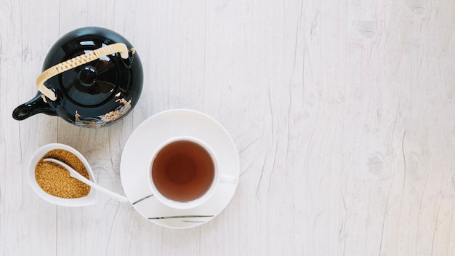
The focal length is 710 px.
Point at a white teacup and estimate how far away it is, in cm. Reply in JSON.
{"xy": [184, 172], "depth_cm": 90.6}
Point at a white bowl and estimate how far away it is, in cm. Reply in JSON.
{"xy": [54, 198], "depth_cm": 91.8}
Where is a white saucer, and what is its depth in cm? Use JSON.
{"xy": [143, 157], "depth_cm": 91.9}
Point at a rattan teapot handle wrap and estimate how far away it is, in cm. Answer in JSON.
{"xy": [76, 64], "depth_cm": 79.1}
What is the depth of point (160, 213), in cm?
93.4
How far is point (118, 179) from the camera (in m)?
0.952
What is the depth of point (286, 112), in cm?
97.2
